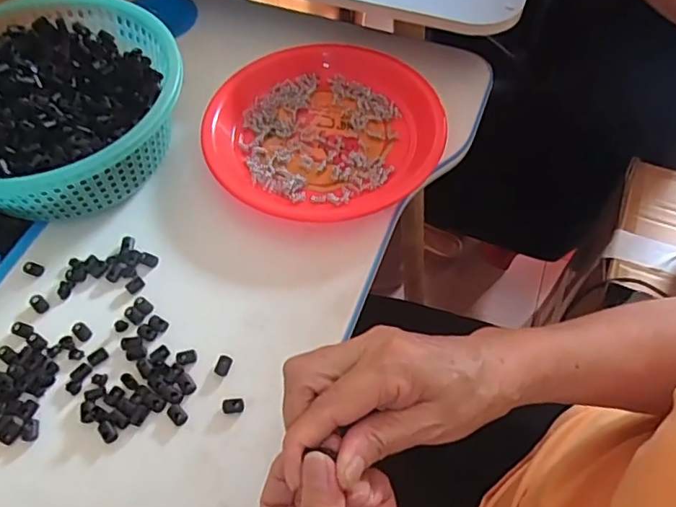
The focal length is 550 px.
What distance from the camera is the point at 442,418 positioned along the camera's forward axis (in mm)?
271

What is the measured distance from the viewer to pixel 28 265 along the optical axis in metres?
0.496

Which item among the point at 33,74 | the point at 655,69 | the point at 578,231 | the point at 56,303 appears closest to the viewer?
the point at 56,303

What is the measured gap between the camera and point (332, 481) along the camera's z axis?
0.821 ft

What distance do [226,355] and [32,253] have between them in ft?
0.696

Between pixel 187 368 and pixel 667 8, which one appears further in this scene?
pixel 667 8

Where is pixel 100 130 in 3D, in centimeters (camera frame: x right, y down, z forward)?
(-22.8, -11.9, 53.9)

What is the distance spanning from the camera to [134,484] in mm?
398

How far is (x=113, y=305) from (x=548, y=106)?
717 millimetres

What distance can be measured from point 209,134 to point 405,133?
192 mm

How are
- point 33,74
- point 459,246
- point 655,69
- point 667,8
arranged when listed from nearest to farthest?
point 33,74
point 667,8
point 655,69
point 459,246

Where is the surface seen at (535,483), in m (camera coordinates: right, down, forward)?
(0.140, 0.163, 0.389)

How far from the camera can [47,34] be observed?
57.4 cm

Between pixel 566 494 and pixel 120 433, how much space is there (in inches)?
12.34

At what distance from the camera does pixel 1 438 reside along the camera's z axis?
1.371ft

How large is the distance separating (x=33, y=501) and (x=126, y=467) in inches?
2.62

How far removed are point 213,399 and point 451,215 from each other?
0.721m

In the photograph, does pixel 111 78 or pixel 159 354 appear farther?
pixel 111 78

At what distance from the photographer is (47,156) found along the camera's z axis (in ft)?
1.717

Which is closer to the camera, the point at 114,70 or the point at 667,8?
the point at 114,70

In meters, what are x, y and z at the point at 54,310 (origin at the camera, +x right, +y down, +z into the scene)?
(-0.239, 0.048, 0.475)

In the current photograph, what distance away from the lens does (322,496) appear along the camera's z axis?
0.248 meters

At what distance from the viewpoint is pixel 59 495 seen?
0.398m
